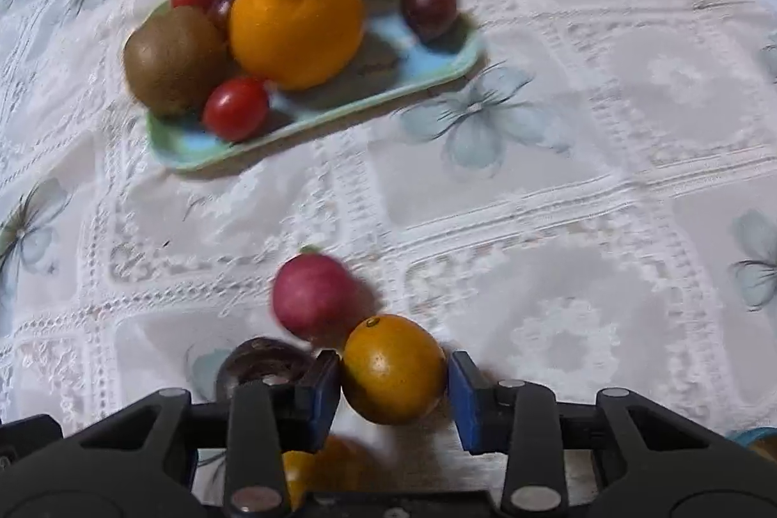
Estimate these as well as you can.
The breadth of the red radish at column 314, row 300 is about 3.4 centimeters.
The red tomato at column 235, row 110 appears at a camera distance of 21.1 centimeters.
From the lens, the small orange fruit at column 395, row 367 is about 13.0 centimeters away.
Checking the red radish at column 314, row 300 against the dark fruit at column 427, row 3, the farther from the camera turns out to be the dark fruit.
